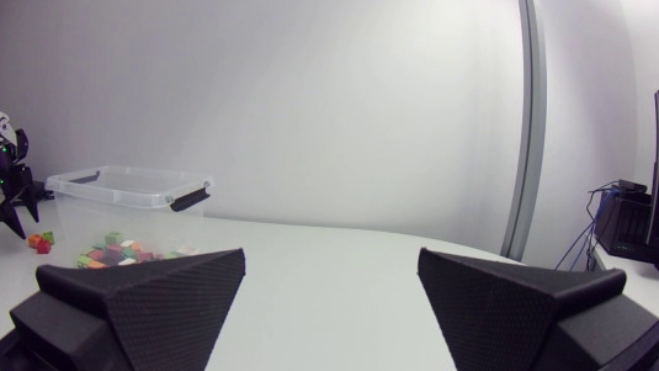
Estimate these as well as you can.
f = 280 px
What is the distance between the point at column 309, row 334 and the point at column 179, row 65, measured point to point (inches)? about 31.6 inches
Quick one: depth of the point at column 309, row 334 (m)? about 0.337 metres
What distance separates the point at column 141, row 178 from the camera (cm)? about 45.7 centimetres
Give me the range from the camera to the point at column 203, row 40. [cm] about 70.3 centimetres
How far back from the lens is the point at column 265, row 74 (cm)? about 73.8 centimetres
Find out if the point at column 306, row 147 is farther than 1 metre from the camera no
